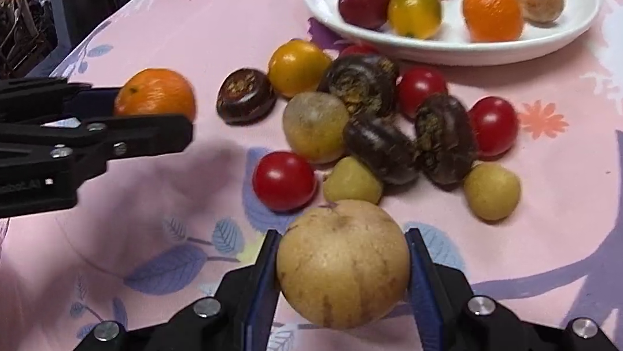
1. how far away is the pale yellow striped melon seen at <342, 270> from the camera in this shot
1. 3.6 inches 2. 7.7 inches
1
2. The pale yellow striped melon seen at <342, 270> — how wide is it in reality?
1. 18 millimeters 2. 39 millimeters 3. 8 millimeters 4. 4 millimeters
2
